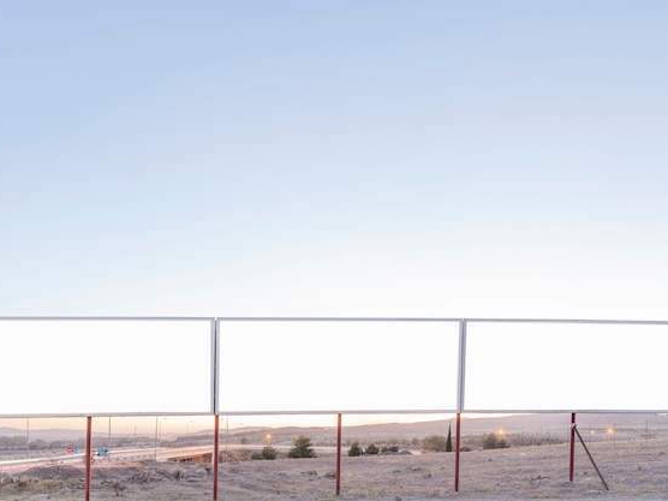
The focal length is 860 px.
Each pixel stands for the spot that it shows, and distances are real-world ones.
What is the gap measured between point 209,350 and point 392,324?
9.01 feet

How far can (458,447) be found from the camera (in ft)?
43.7

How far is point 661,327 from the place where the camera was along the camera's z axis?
45.3 feet

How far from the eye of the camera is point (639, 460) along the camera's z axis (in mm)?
19467

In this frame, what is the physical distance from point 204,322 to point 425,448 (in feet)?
74.3

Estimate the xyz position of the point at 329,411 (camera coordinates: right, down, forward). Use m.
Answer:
(-0.06, 2.42, 12.92)

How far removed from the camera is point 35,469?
1808cm

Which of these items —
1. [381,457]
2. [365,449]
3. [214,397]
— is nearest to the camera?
[214,397]

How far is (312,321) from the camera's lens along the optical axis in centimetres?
1288

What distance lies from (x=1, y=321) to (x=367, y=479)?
29.5 feet

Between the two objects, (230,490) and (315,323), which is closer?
(315,323)

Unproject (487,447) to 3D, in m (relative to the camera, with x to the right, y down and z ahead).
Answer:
(5.85, 7.53, 32.94)

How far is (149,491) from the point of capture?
15.6m

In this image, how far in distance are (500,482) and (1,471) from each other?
10546mm

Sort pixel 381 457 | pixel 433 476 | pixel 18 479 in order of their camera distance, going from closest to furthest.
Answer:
1. pixel 18 479
2. pixel 433 476
3. pixel 381 457

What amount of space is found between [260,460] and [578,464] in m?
8.77

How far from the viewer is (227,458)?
26.5 metres

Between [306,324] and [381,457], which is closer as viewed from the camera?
[306,324]

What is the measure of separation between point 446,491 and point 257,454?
50.3ft

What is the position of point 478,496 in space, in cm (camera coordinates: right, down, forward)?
(224, 381, 1333)

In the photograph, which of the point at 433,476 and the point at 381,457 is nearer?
the point at 433,476

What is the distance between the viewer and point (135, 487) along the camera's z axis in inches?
639

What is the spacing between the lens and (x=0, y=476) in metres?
16.8
